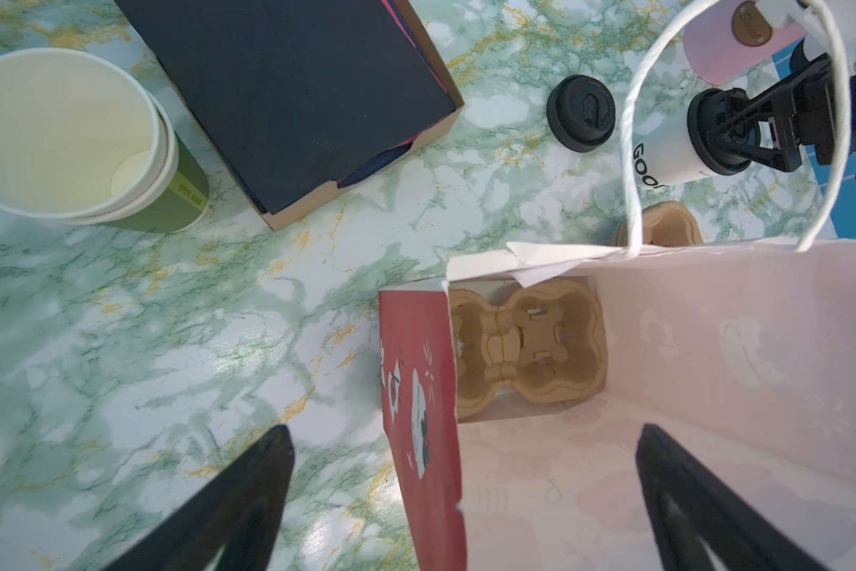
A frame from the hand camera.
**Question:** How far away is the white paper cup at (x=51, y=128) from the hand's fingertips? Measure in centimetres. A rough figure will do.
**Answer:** approximately 28 centimetres

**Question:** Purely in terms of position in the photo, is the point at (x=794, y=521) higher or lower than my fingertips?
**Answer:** lower

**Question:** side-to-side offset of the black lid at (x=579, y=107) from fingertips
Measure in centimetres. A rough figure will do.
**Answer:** 15 centimetres right

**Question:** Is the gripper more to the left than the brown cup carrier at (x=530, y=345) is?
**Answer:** yes

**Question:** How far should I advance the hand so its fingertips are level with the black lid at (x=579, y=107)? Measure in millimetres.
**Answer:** approximately 391 millimetres

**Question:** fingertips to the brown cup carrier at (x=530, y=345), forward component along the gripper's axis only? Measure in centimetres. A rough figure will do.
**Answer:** approximately 23 centimetres

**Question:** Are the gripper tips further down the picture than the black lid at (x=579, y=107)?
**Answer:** yes

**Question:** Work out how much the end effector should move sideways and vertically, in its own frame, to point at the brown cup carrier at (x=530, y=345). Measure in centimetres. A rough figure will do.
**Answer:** 8 centimetres right / 17 centimetres down

